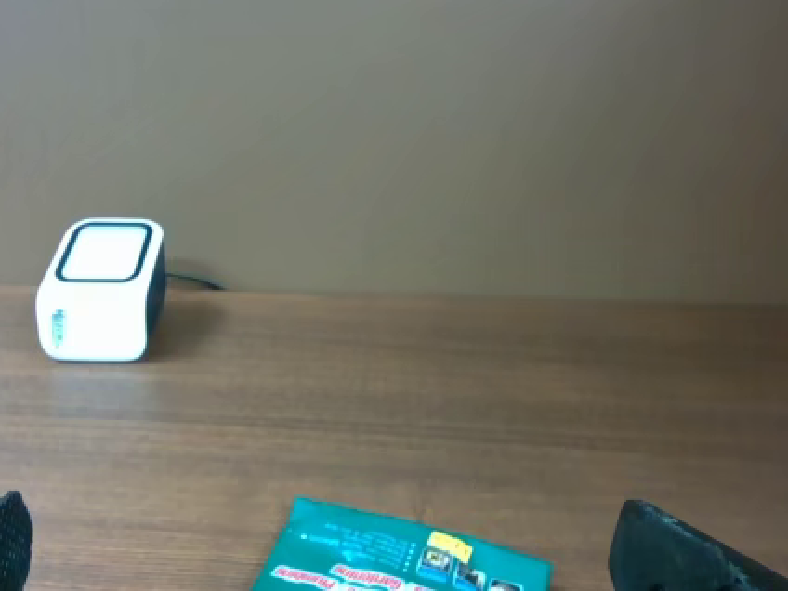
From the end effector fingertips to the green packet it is 21.0 centimetres.
